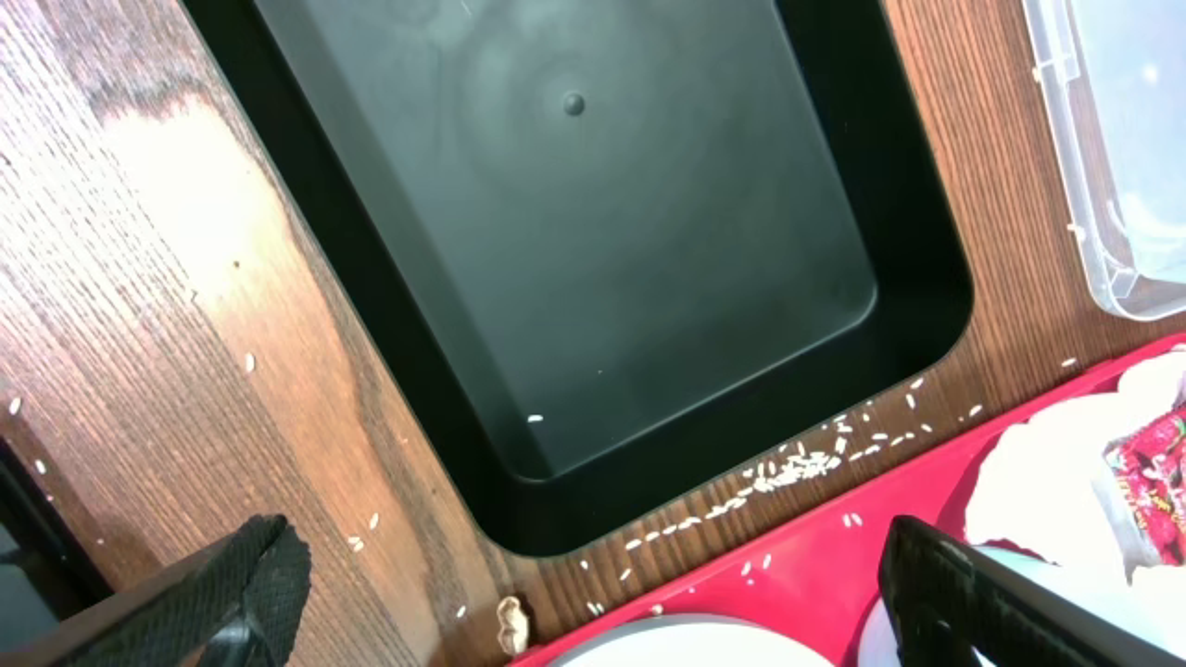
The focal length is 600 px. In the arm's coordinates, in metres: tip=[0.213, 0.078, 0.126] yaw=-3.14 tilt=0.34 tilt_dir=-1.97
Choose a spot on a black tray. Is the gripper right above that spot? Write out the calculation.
Black tray: pixel (616, 186)
Going straight down, the gripper lands at: (540, 373)
Error right in the picture ~ 0.027 m
Error up in the picture ~ 0.070 m
Picture right, in the arm's axes = (cos(yaw), sin(yaw)) = (cos(-3.14), sin(-3.14)) = (-1.000, -0.002)
Picture up, in the arm's axes = (-sin(yaw), cos(yaw)) = (0.002, -1.000)
Move = error right * picture right + error up * picture up = 0.027 * (-1.000, -0.002) + 0.070 * (0.002, -1.000) = (-0.027, -0.070) m
New position = tip + move = (0.213, 0.078) + (-0.027, -0.070) = (0.186, 0.008) m
Distance to move = sqrt((-0.027)**2 + (-0.070)**2) = 0.075 m
Lined up (within 0.02 m)? 0.075 >= 0.02, so no
